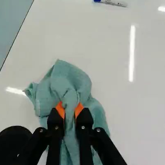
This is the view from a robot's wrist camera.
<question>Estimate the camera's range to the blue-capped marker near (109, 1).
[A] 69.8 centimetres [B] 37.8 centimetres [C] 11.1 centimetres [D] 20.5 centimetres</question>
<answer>[B] 37.8 centimetres</answer>
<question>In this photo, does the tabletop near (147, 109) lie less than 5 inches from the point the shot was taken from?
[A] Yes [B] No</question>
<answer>[B] No</answer>
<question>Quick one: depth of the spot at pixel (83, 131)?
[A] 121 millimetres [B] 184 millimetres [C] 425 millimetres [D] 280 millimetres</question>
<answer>[A] 121 millimetres</answer>
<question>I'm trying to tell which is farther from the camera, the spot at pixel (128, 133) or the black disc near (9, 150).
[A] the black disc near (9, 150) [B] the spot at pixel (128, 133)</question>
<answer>[B] the spot at pixel (128, 133)</answer>
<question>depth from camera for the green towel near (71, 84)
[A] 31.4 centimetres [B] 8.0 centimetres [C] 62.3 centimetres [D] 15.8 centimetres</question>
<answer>[D] 15.8 centimetres</answer>
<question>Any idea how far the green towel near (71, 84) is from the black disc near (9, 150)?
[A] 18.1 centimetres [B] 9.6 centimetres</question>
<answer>[A] 18.1 centimetres</answer>
